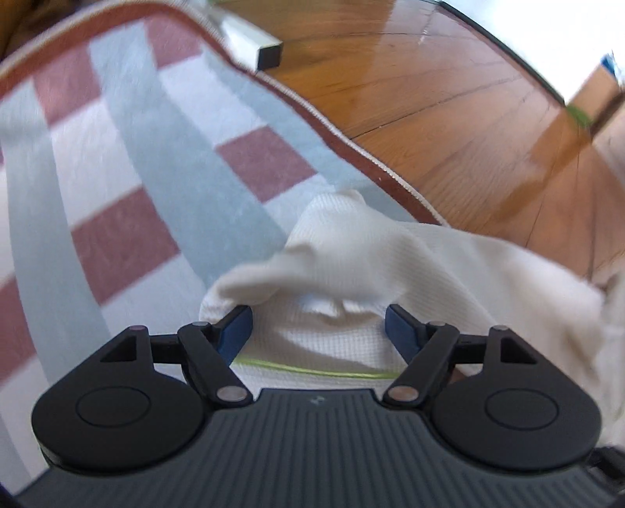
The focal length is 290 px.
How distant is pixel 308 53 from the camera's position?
1.064 ft

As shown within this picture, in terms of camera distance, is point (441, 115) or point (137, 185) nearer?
point (137, 185)

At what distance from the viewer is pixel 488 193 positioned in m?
0.28

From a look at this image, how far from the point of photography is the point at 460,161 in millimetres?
291

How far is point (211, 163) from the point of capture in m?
0.21

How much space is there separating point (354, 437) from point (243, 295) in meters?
0.10

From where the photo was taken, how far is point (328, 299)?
0.16 metres

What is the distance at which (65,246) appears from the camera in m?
0.15

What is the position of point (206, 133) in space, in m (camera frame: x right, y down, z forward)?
(-0.091, -0.101, 0.219)

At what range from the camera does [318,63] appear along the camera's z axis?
1.033ft

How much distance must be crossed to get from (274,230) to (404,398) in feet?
0.50

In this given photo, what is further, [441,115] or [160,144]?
[441,115]

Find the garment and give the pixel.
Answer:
[352,266]

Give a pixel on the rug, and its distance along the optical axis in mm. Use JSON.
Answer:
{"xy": [117, 156], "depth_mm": 189}

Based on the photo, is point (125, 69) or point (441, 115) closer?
point (125, 69)

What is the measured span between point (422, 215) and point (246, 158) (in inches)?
5.96

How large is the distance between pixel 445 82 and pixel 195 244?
0.46 m

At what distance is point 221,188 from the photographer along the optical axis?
0.20 meters

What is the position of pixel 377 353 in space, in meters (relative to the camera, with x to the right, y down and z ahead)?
(0.035, 0.056, 0.156)
